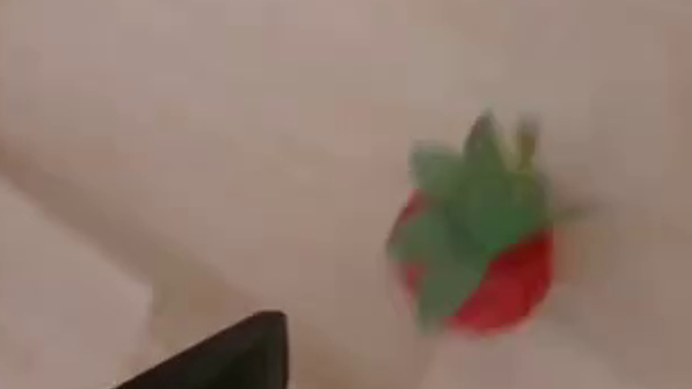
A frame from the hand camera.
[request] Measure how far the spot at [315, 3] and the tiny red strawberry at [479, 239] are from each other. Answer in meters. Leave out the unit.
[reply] 0.070
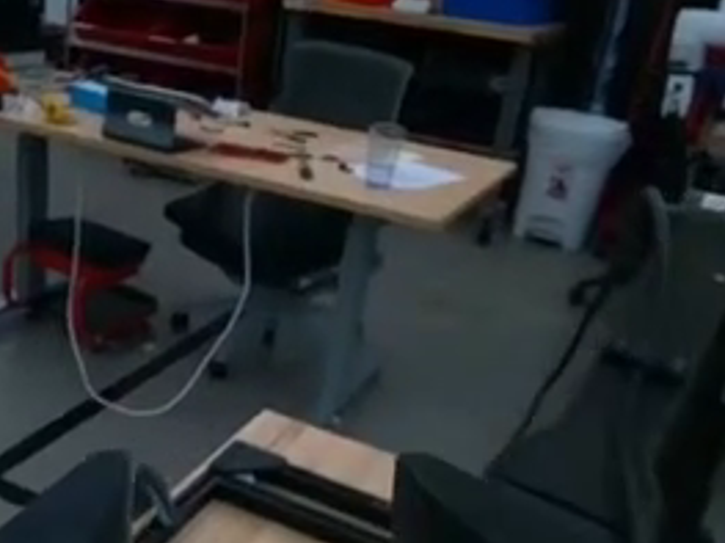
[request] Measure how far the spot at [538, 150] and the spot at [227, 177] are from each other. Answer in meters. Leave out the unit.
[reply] 3.241
